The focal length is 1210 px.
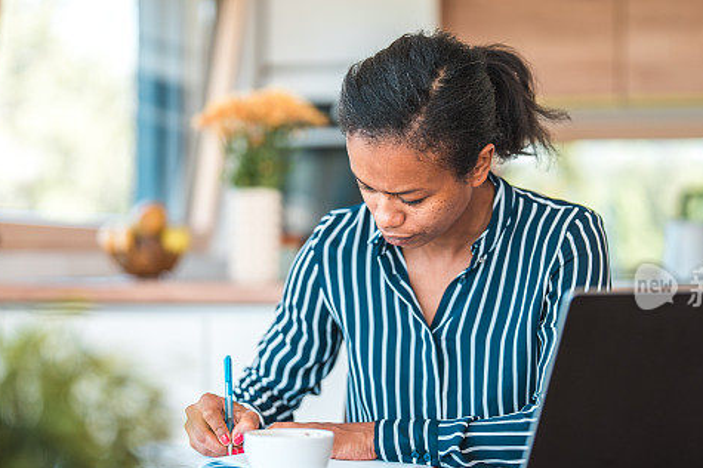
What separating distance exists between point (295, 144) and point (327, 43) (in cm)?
42

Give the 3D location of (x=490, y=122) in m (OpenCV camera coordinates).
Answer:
(0.20, -0.16, 1.76)

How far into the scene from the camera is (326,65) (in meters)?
4.45

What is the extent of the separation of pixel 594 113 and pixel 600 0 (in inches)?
16.4

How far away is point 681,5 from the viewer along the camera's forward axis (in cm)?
436

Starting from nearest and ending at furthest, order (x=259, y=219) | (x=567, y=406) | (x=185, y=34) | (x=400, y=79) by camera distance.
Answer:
(x=567, y=406), (x=400, y=79), (x=259, y=219), (x=185, y=34)

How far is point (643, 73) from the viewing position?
173 inches

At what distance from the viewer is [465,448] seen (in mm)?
1474

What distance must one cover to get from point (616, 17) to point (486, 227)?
2776 mm

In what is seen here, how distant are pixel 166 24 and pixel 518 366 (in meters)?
2.63

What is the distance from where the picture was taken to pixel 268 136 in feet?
11.2

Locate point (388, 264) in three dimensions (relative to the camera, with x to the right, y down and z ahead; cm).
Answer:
(6, 5, 182)

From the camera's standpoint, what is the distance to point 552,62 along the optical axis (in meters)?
4.44

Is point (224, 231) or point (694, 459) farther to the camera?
point (224, 231)

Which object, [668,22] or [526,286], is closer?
[526,286]

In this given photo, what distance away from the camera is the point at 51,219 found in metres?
3.44

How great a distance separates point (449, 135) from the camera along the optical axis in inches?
66.4

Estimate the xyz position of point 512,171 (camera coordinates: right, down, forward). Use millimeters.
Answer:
(611, -238, 4596)

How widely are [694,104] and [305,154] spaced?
56.9 inches

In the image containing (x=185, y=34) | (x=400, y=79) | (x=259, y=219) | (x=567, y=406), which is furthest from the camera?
(x=185, y=34)

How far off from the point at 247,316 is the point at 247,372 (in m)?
1.16

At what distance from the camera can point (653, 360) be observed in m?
1.04

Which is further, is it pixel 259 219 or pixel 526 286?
pixel 259 219
